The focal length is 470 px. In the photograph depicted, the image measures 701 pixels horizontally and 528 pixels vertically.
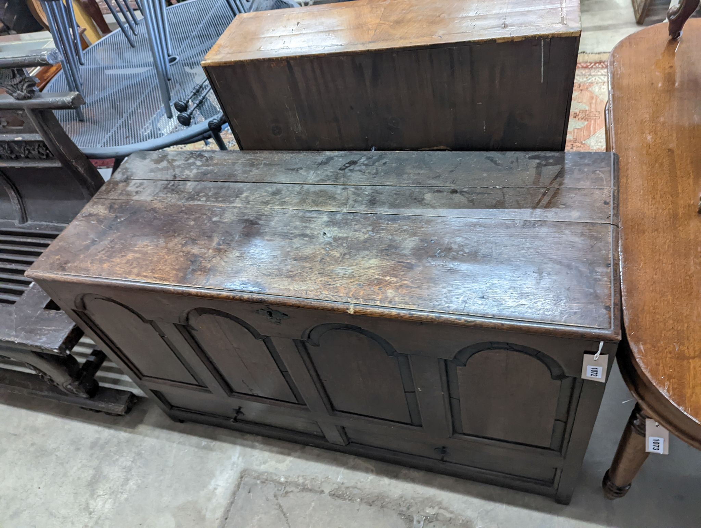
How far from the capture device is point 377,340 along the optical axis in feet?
3.41

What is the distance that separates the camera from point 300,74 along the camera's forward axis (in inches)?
48.9

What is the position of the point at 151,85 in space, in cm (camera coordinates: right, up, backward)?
(-105, 94, -247)

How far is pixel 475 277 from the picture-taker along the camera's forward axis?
0.94 meters

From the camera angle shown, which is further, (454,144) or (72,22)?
(72,22)

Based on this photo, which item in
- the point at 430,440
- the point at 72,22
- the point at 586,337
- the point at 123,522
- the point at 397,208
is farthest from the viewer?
the point at 72,22

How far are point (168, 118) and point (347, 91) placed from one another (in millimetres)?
1328

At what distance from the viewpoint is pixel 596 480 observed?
1.42 meters

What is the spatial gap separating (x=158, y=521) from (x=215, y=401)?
17.2 inches

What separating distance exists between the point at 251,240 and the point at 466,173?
55 centimetres

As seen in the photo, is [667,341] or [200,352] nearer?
[667,341]

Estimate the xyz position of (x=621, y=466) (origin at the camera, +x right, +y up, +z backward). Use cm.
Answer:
(70, -52, -120)

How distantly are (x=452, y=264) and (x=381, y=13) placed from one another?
75 cm

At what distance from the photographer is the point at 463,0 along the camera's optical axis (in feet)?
3.98

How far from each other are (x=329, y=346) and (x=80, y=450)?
130 centimetres

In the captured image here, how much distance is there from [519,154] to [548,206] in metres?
0.20

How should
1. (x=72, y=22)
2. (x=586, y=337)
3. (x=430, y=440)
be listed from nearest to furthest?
(x=586, y=337)
(x=430, y=440)
(x=72, y=22)

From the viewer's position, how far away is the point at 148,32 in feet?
6.58

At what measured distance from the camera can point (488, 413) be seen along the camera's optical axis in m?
1.16

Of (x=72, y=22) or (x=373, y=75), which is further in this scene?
(x=72, y=22)

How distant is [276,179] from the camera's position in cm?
128

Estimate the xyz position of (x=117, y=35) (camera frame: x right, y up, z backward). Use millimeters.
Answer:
(-1424, 1397, -2854)

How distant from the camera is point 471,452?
1.34 m
